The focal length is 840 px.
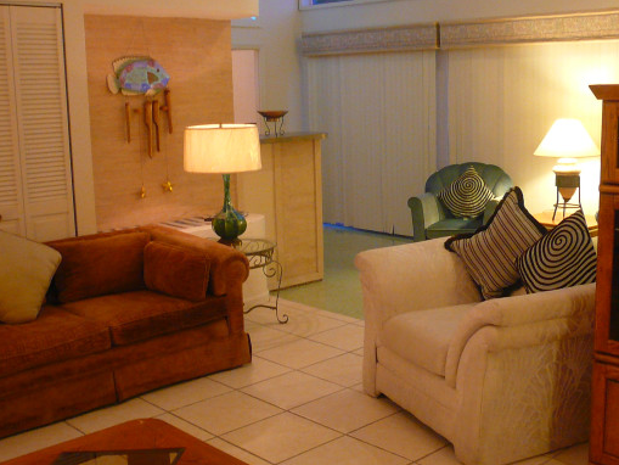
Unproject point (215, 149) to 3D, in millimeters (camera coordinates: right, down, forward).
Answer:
(-515, -461, 4685)

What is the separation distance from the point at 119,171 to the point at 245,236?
90cm

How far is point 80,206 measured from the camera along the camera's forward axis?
193 inches

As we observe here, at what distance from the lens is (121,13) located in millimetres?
5118

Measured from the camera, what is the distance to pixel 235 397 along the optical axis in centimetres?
416

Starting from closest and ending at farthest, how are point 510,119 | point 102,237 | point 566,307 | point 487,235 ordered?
point 566,307, point 487,235, point 102,237, point 510,119

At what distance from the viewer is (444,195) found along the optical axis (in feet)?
21.5

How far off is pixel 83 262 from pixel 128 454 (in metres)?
1.93

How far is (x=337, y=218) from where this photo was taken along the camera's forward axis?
884cm

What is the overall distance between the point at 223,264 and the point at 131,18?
6.08ft

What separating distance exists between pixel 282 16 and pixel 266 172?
324 cm

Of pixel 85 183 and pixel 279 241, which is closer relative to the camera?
pixel 85 183

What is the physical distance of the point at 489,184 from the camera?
649 centimetres

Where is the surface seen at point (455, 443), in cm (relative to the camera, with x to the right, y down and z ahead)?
(58, 84, 333)

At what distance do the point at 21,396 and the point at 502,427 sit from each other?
82.3 inches

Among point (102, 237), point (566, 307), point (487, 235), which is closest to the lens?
point (566, 307)

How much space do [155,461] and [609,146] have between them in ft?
6.19

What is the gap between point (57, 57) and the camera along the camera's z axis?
472 cm

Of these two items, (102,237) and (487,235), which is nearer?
(487,235)

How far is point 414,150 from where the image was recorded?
7.85 metres

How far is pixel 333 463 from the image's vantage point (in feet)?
11.2

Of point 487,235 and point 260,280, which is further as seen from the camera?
point 260,280

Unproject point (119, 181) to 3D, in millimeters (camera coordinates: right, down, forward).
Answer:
(-1185, -317, 5355)
